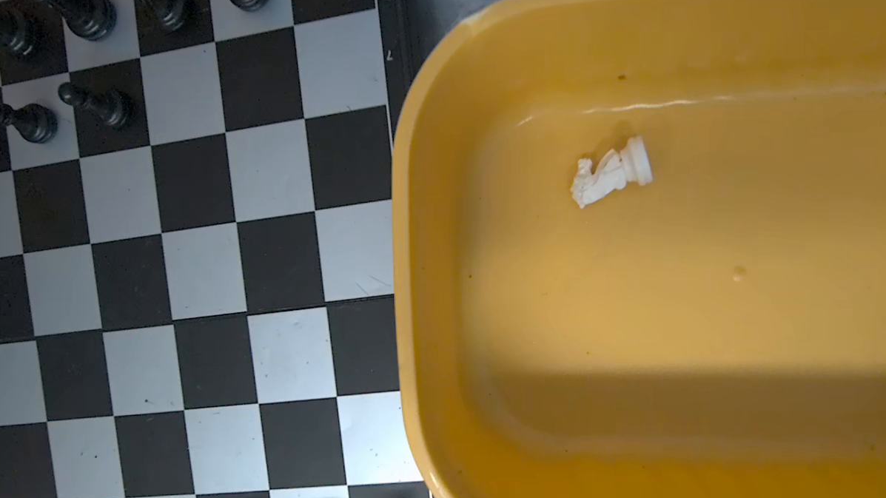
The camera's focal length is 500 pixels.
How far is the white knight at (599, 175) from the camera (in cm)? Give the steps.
Real size ≈ 3.1 cm
Edges: (572, 186), (649, 157)
Apparent size = √((649 - 572)² + (186 - 157)²) = 82 px
Distance = focal length · real size / apparent size = 500 · 3.1 / 82 = 18.9 cm
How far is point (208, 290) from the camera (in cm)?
21.5
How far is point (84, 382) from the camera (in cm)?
22.6
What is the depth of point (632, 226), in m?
0.204
